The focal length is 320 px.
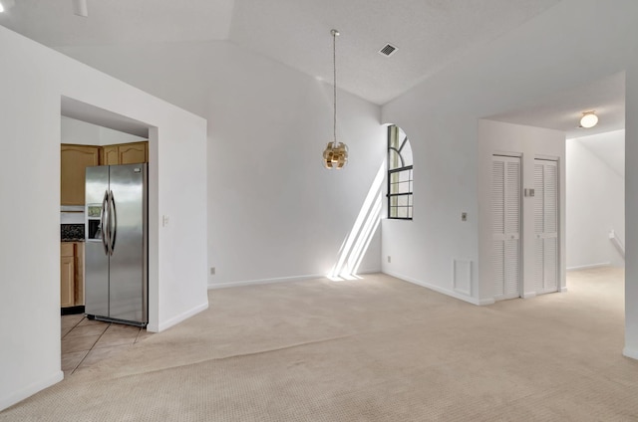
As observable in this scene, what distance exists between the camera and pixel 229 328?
3.48 meters

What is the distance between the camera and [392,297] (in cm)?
469

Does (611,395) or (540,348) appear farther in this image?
(540,348)

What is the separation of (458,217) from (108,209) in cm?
442

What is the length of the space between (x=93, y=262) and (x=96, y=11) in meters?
2.95

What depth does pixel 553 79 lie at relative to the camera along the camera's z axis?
3.31 metres

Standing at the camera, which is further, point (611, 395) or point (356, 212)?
point (356, 212)

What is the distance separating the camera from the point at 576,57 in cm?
313

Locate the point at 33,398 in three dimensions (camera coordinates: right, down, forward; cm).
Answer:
(-193, 127, 218)

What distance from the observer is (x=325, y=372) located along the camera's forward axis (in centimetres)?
253

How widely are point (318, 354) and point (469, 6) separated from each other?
3.90 m

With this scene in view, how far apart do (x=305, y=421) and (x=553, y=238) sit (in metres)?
4.76

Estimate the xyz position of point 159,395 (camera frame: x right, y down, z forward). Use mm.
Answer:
(-1097, 1276, 2221)

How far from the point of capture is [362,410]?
205cm

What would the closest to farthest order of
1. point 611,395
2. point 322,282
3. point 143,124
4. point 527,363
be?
point 611,395
point 527,363
point 143,124
point 322,282

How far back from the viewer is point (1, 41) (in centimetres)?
207

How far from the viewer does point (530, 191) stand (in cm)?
468

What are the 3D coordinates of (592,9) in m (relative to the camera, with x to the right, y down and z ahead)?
(2.54, -1.88, 2.99)

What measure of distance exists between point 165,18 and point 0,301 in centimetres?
386

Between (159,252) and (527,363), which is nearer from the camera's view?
(527,363)

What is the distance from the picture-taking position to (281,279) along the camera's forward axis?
222 inches

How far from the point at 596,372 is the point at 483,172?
2512mm

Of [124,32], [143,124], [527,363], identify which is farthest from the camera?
[124,32]
